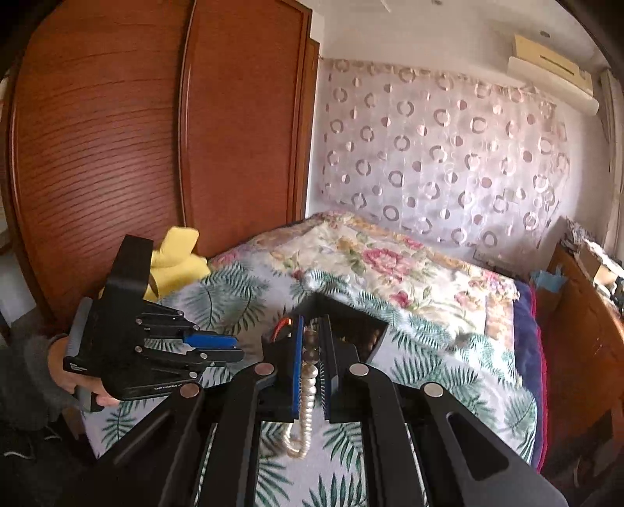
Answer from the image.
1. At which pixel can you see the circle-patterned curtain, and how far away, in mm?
(449, 156), 1571 millimetres
